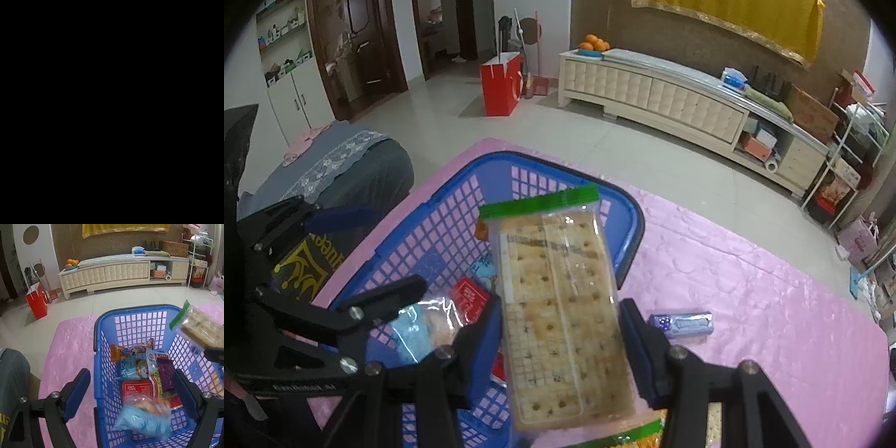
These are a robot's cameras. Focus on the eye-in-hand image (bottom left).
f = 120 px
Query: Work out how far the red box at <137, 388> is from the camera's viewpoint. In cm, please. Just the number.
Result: 21.2
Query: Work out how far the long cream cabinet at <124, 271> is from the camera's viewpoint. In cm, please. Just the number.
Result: 135.4
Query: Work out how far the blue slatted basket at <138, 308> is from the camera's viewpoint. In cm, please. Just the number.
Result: 23.6
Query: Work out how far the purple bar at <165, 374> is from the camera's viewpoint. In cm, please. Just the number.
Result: 22.9
